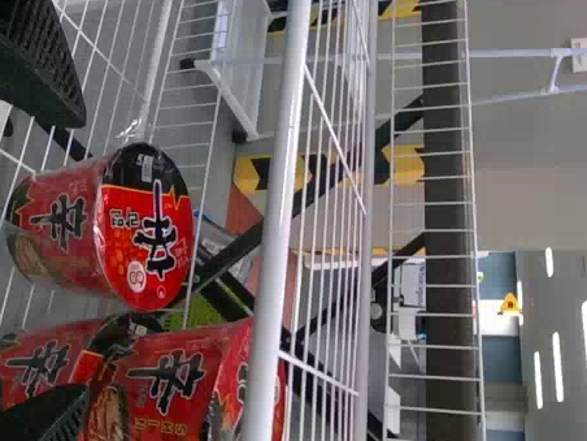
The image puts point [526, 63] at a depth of 1.63 m.
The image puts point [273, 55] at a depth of 1.93 m.
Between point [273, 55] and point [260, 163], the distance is 0.44 m.
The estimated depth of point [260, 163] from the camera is 1.78 m.
